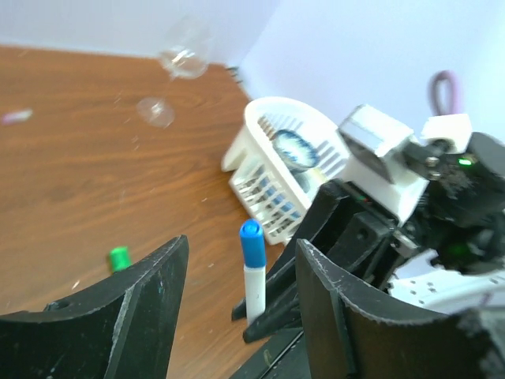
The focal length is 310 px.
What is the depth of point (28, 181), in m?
0.454
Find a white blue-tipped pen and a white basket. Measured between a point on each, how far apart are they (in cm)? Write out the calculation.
White blue-tipped pen: at (251, 232), depth: about 15.8 cm
White basket: at (263, 185), depth: about 61.8 cm
Gap across the image: about 3.8 cm
Depth gap = 61.8 - 15.8 = 46.0 cm
Distance = sqrt(gap across the image^2 + depth gap^2) = sqrt(3.8^2 + 46.0^2) = 46.2 cm
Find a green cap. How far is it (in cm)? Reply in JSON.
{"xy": [120, 257], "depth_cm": 45.3}
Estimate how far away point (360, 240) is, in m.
0.199
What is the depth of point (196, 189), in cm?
63.0
